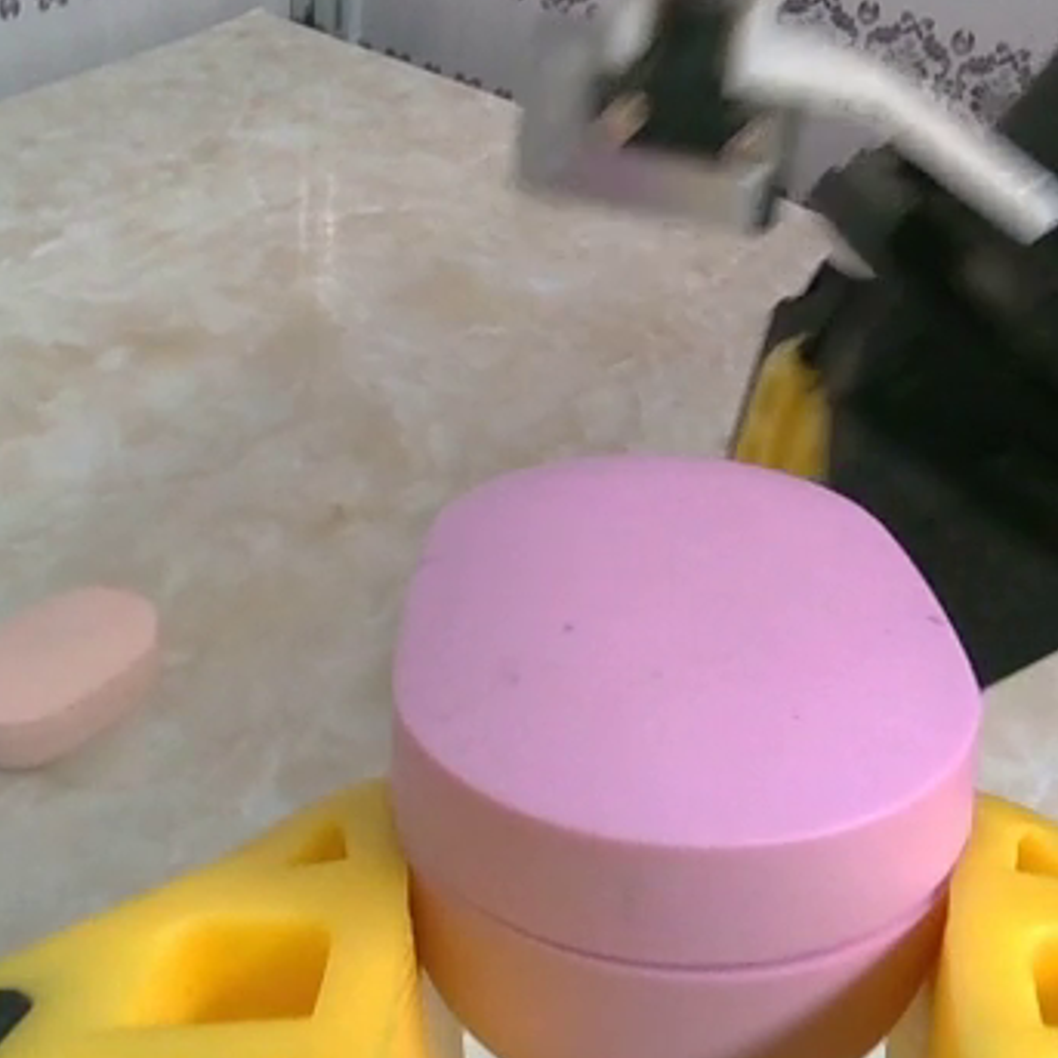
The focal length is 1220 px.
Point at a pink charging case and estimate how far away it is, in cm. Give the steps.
Pixel: (692, 710)
Endpoints: (392, 779), (971, 798)
Span in the image = sqrt((971 - 392)^2 + (798 - 779)^2) = 579 px
Actual span ≈ 3.6 cm
Distance from the camera = focal length * actual span / span in the image = 1220 * 3.6 / 579 = 7.6 cm
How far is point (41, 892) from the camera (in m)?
0.32
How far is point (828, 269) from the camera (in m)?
0.23
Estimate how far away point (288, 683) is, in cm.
38.3
